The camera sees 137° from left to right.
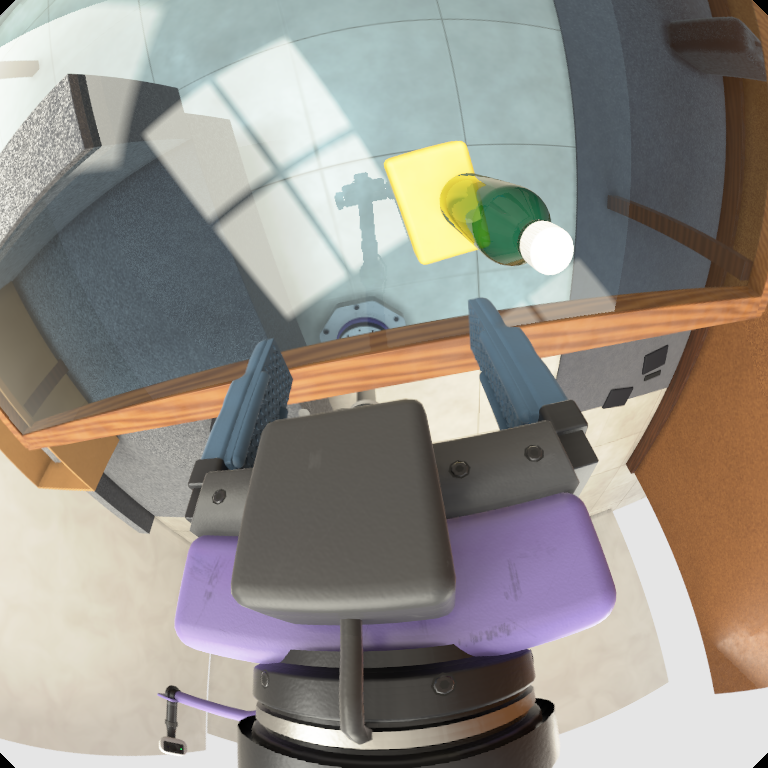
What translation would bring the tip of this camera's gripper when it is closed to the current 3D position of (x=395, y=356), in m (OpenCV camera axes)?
(0.022, -0.020, 0.330)

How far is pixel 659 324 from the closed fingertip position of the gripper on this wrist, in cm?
63.7

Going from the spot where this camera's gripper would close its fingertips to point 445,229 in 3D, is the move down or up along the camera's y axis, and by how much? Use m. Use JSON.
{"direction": "up", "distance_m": 0.149}

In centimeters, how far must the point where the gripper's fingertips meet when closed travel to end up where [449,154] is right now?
25.0

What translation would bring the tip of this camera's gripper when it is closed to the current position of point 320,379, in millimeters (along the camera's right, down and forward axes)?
(-97, 14, 350)

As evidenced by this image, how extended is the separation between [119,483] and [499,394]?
2.02m

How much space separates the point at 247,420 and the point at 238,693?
4.33 m

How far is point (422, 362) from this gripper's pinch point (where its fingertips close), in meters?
0.35

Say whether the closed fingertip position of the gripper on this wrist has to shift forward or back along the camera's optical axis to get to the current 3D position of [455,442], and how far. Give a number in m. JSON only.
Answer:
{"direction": "back", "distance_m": 0.083}

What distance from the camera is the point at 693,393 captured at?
4.823 ft

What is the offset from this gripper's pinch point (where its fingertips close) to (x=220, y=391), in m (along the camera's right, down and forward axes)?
(-0.279, 0.034, 0.352)

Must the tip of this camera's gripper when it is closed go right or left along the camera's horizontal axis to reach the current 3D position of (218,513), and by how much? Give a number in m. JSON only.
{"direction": "left", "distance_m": 0.037}

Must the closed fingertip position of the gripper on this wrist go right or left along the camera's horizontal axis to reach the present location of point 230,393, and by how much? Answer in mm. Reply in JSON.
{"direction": "left", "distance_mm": 59}

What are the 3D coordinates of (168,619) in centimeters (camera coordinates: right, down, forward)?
(-219.6, 240.0, 211.6)

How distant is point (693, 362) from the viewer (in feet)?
4.64

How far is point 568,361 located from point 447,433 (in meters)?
0.79

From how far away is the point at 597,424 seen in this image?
1.90 metres

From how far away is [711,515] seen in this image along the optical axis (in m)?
1.24

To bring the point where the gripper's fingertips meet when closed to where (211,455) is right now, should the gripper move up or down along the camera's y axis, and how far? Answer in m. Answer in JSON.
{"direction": "down", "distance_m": 0.046}

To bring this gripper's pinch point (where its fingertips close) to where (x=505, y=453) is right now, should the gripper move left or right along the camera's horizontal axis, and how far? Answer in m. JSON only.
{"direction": "right", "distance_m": 0.032}
